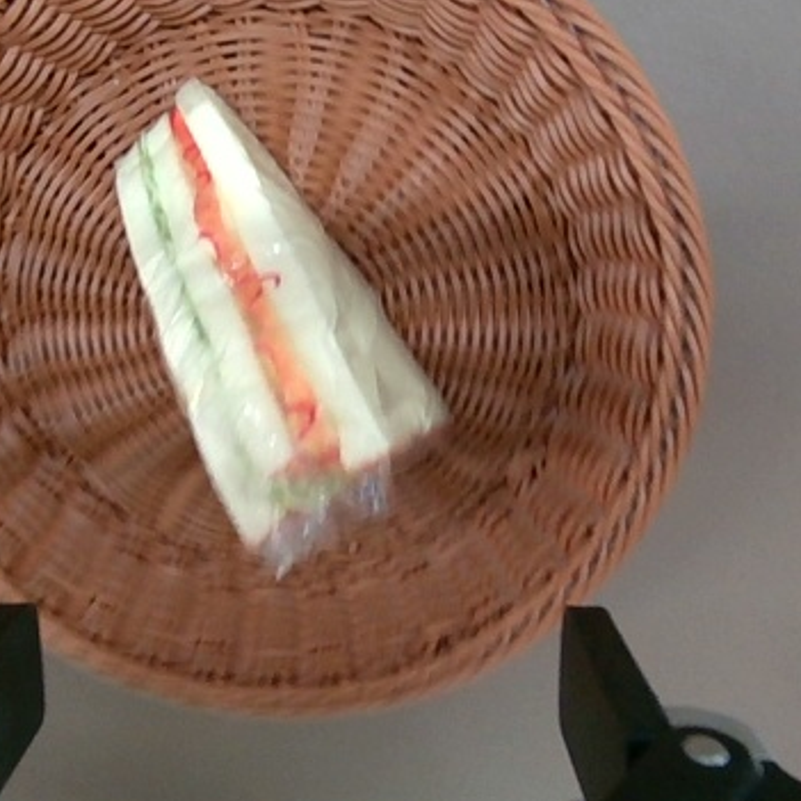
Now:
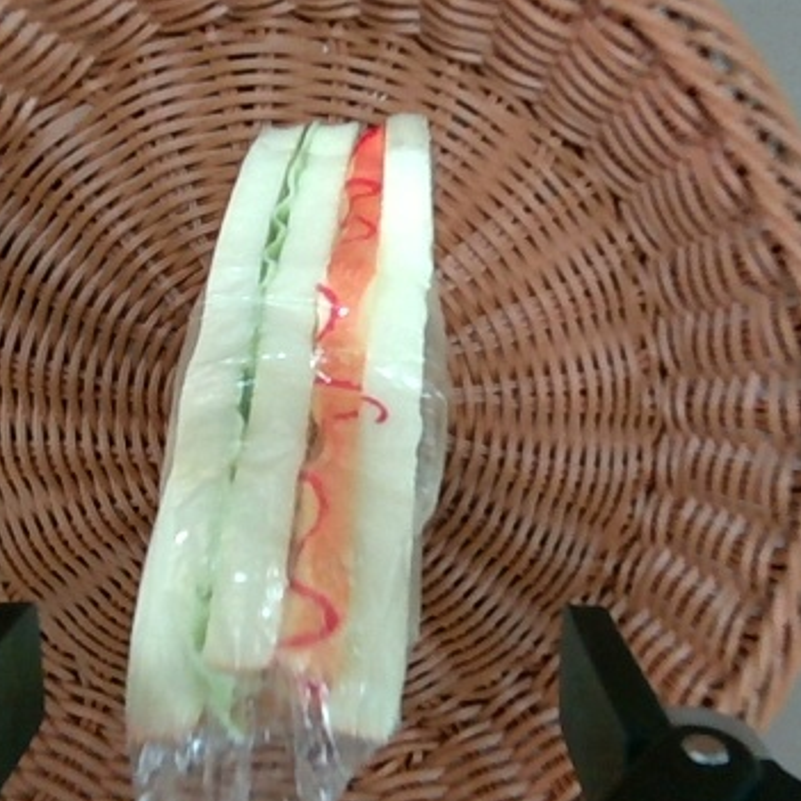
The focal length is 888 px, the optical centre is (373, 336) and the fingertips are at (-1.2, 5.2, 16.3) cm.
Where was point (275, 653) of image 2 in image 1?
[294, 449]
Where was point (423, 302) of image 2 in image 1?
[262, 197]
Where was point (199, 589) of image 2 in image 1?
[236, 449]
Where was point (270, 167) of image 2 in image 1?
[133, 183]
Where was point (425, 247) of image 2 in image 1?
[244, 160]
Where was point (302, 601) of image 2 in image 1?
[294, 414]
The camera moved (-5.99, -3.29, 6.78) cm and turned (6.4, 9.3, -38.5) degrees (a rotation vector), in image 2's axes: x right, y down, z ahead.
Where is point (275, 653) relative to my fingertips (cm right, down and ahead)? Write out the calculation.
Match in image 1: (294, 449)
Lens distortion: small
Corrected for the turn = (294, 449) rotated by (-6.4, -9.3, 38.5) degrees = (64, 423)
Shift in y = 423 - 653 = -230 px
Pixels from centre = 423 - 336 = 87 px
Depth = (focal length × move down - pixels from centre × move ahead) / shift = (888 × (-3.29) - 87 × 6.78) / (-230) = (-2921.52 - 589.86) / (-230) = -3511.38 / (-230) = 15.3 cm
Right of the camera = (x - centre x) × depth / focal length = (275 - 373) × 15.3 / 888 = -1.7 cm
Down from the camera = (y - centre y) × depth / focal length = (653 - 336) × 15.3 / 888 = 5.5 cm
Offset = (right, down, depth) - fingertips = (-1.7, 5.5, 15.3) - (-1.2, 5.2, 16.3) = (-0.5, 0.3, -1.0) cm
Between the fingers? yes
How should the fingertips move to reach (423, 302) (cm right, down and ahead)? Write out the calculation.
Match in image 1: (262, 197)
Lens distortion: small
Corrected for the turn = (262, 197) rotated by (-6.4, -9.3, 38.5) degrees = (206, 202)
Shift in x = 206 - 423 = -217 px
Pixels from centre = 206 - 373 = -167 px
Depth = (focal length × move right - pixels from centre × move ahead) / shift = (888 × (-5.99) - (-167) × 6.78) / (-217) = (-5319.12 - (-1132.26)) / (-217) = -4186.86 / (-217) = 19.3 cm
Right of the camera = (x - centre x) × depth / focal length = (423 - 373) × 19.3 / 888 = 1.1 cm
Down from the camera = (y - centre y) × depth / focal length = (302 - 336) × 19.3 / 888 = -0.7 cm
Offset = (right, down, depth) - fingertips = (1.1, -0.7, 19.3) - (-1.2, 5.2, 16.3) = (2.3, -5.9, 3.0) cm
Between the fingers? no
